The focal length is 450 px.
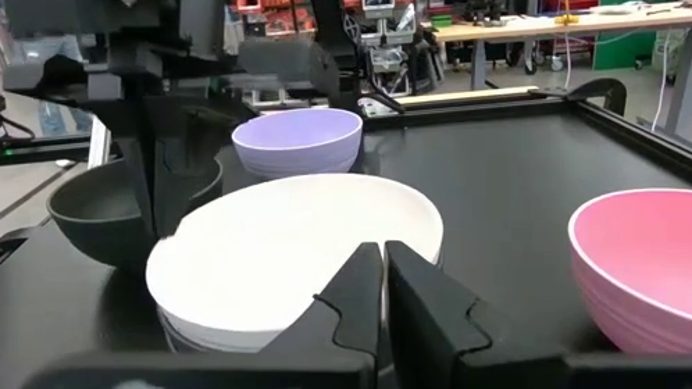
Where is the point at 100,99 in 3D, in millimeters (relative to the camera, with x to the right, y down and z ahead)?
(-117, -46, 210)

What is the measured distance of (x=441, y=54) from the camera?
90.77 inches

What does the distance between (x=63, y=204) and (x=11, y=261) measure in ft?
0.355

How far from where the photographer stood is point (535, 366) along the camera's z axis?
0.133 ft

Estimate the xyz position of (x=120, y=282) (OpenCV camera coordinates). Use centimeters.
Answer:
(-19.9, 7.7, 39.1)

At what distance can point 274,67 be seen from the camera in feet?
0.664

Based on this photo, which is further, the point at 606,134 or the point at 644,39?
the point at 644,39

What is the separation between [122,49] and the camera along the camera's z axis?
0.194m

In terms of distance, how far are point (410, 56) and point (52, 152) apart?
1.787 meters

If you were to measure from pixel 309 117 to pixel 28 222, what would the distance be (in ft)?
7.979

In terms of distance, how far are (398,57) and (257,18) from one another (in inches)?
30.94

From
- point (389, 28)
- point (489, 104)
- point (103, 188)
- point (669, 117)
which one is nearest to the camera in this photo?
point (103, 188)

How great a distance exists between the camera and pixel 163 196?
0.773 ft

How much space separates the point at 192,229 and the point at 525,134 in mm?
534

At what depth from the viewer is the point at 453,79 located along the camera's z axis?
2948 millimetres

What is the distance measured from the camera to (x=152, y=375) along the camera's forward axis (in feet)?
0.114

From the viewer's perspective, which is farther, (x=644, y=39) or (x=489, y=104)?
(x=644, y=39)

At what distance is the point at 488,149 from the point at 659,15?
2238 mm

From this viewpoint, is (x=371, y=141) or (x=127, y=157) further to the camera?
(x=371, y=141)

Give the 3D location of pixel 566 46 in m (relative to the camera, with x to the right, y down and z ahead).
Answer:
(1.749, -1.178, 3.551)

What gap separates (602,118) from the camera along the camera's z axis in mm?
648

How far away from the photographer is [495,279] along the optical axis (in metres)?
0.360

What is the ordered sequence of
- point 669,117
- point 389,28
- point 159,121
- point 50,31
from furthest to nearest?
point 669,117 > point 389,28 > point 159,121 > point 50,31
